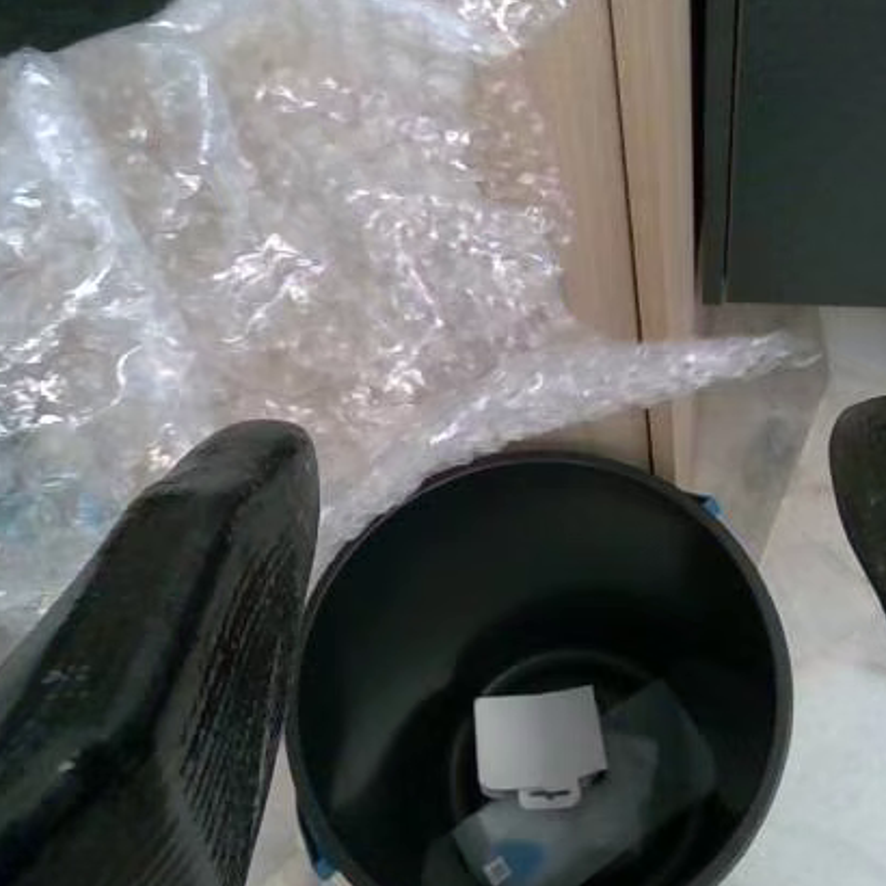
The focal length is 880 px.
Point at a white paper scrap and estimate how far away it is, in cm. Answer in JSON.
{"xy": [539, 744], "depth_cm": 69.3}
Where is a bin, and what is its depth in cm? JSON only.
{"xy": [757, 649], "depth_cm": 48.6}
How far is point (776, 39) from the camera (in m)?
0.503
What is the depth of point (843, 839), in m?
0.660
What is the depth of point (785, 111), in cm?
54.5
